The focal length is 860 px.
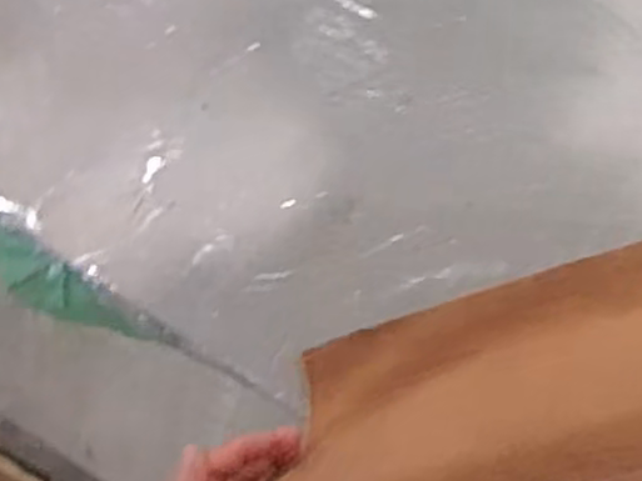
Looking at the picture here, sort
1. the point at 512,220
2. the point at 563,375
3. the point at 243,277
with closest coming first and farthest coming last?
the point at 563,375
the point at 512,220
the point at 243,277

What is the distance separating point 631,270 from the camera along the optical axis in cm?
58.2

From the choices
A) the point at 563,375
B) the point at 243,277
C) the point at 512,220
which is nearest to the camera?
the point at 563,375

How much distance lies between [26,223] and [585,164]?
1.454 ft

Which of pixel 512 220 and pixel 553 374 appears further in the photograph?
pixel 512 220

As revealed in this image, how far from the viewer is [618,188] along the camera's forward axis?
1.971ft

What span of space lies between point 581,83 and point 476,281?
0.161 meters

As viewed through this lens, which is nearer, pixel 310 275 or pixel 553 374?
pixel 553 374

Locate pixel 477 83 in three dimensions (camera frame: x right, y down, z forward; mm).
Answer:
(116, -115, 638)

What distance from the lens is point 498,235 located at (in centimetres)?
62.1

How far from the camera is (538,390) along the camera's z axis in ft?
1.615

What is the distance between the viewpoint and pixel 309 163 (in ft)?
2.199

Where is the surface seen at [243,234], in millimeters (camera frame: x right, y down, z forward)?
(-58, -3, 689)

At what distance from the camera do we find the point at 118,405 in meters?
1.591

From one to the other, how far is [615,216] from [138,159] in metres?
0.369

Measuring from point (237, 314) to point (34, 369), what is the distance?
3.666 ft

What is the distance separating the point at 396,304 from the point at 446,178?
3.94 inches

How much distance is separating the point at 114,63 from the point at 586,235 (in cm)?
38.6

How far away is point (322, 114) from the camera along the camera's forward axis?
26.23 inches

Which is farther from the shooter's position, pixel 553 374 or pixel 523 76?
pixel 523 76

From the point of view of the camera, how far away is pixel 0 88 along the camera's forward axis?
0.748m

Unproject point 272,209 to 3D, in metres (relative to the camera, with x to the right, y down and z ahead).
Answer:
(-0.035, -0.023, 0.680)

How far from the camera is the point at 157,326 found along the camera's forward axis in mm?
713
